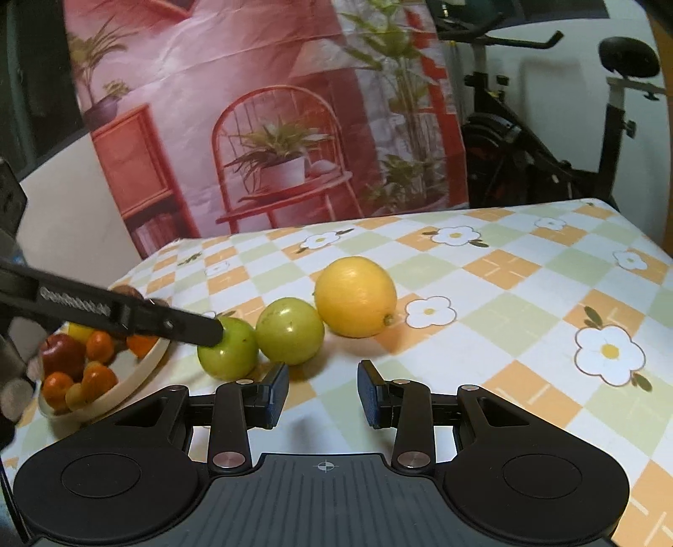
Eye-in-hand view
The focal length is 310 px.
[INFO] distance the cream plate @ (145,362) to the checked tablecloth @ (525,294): 31.2 cm
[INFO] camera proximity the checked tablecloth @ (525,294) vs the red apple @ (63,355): the checked tablecloth
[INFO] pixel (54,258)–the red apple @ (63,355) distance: 118.9 cm
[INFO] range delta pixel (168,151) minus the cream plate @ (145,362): 53.9 cm
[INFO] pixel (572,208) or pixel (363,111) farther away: pixel (363,111)
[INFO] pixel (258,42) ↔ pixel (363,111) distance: 41.7 cm
